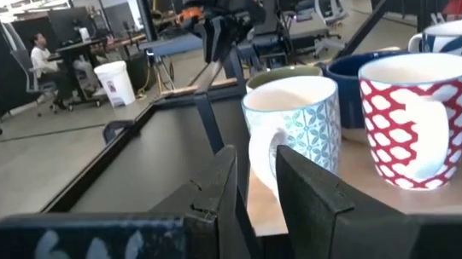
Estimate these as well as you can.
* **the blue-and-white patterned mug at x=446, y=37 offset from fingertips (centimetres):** 22.2 right / 2.7 up / 20.9 forward
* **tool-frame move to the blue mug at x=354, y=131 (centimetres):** 13.7 right / 8.3 down / 20.3 forward
